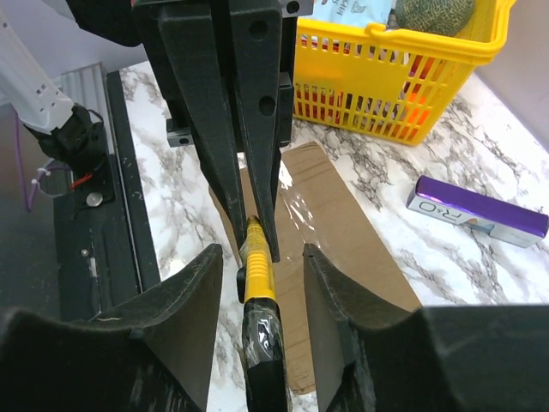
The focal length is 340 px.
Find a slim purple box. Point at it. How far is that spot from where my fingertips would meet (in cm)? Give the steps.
Where the fingertips would meet: pixel (263, 252), depth ≈ 14.9 cm
Slim purple box: pixel (511, 223), depth ≈ 48.6 cm
Forward = object depth - fingertip depth = 48.6 - 14.9 = 33.7 cm
Right of the fingertips ≈ 34.9 cm
Down from the fingertips ≈ 0.3 cm
Distance = √(forward² + right² + down²) = √(33.7² + 34.9² + 0.3²) = 48.5 cm
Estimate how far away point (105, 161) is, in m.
0.645
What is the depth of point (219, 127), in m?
0.158
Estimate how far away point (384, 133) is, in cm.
60.6
